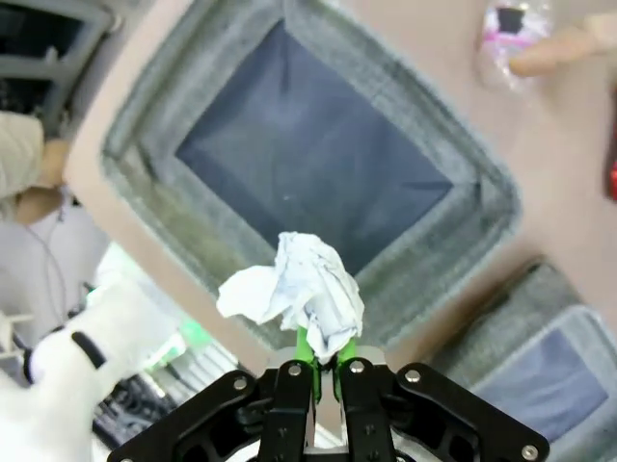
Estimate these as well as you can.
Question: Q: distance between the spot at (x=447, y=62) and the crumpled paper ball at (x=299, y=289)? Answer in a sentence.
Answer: The actual distance between the spot at (x=447, y=62) and the crumpled paper ball at (x=299, y=289) is close to 245 millimeters.

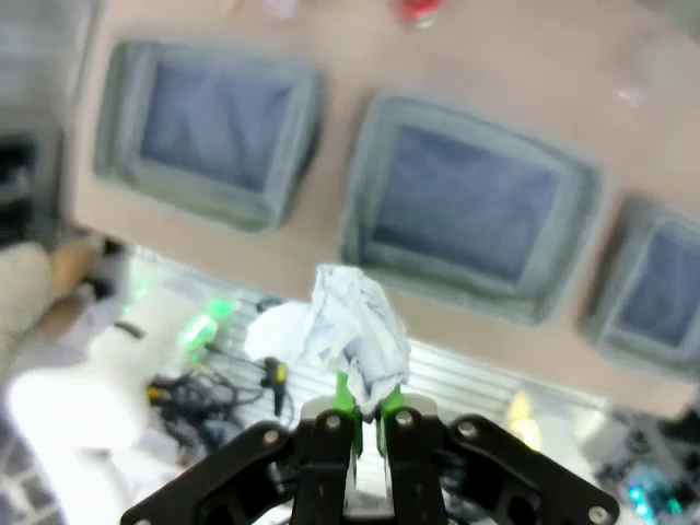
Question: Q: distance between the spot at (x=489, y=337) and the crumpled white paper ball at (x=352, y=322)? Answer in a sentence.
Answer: The actual distance between the spot at (x=489, y=337) and the crumpled white paper ball at (x=352, y=322) is close to 479 millimeters.

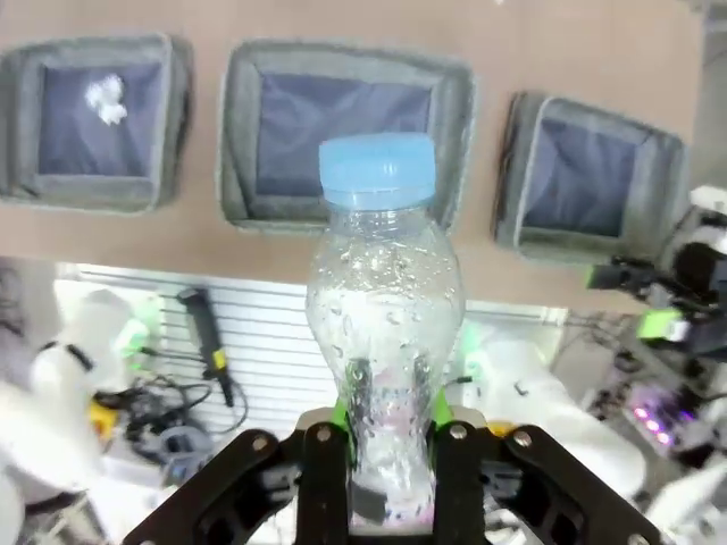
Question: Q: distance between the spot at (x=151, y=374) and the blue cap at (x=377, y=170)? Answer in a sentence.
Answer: The actual distance between the spot at (x=151, y=374) and the blue cap at (x=377, y=170) is close to 782 millimeters.

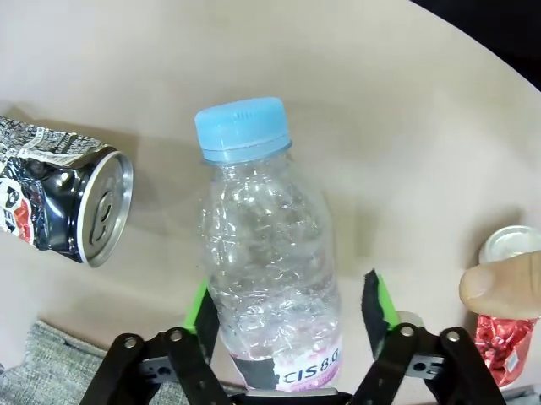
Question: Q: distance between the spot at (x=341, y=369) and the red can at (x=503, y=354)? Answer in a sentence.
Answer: The actual distance between the spot at (x=341, y=369) and the red can at (x=503, y=354) is close to 122 millimeters.

